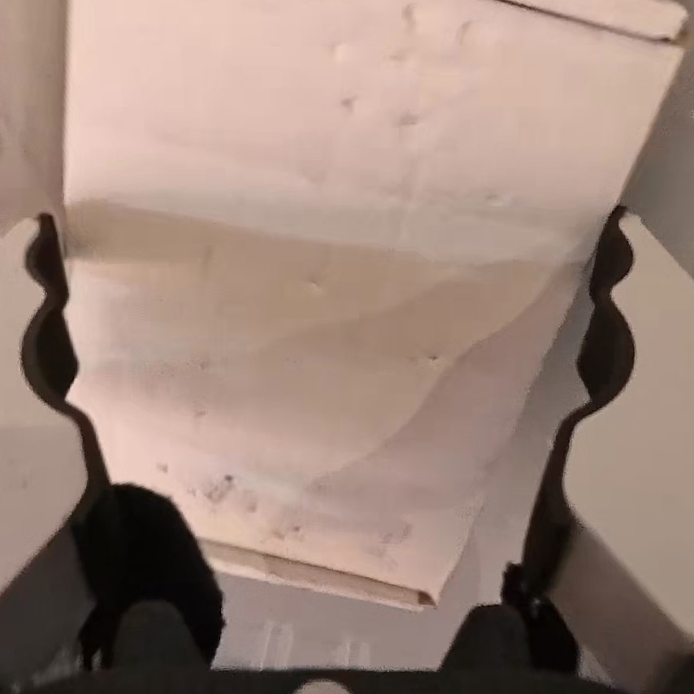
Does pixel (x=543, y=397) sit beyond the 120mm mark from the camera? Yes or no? yes
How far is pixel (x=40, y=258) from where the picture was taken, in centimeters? Pixel (x=40, y=258) sits about 11.3cm away.
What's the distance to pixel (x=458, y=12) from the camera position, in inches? That's 4.1in.
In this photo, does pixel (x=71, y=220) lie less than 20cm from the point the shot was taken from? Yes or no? yes
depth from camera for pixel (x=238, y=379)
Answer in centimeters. Somewhere near 14.8cm.
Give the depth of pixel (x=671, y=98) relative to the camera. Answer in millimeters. Roughly 147mm.
